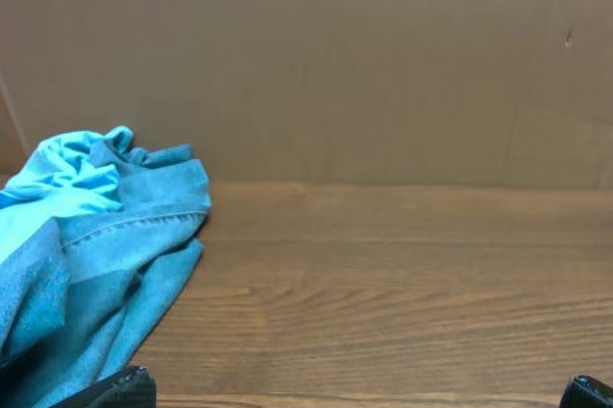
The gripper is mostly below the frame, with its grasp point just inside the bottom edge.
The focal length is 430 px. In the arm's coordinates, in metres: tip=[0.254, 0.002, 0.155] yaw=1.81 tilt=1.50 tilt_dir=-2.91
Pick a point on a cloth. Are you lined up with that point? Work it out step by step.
Cloth: at (32, 331)
Going straight down, the gripper lands: below the picture
Offset right in the picture ≈ -0.180 m
Offset up in the picture ≈ 0.116 m
Picture right, in the arm's axes = (cos(yaw), sin(yaw)) = (cos(1.81), sin(1.81)) = (-0.237, 0.972)
Picture up, in the arm's axes = (-sin(yaw), cos(yaw)) = (-0.972, -0.237)
Move = offset right * picture right + offset up * picture up = -0.180 * (-0.237, 0.972) + 0.116 * (-0.972, -0.237) = (-0.070, -0.202) m
Target = tip + move = (0.254, 0.002) + (-0.070, -0.202) = (0.184, -0.200) m
Distance to move = sqrt((-0.070)^2 + (-0.202)^2) = 0.214 m
Lined up (within 0.02 m)? 0.214 >= 0.02, so no
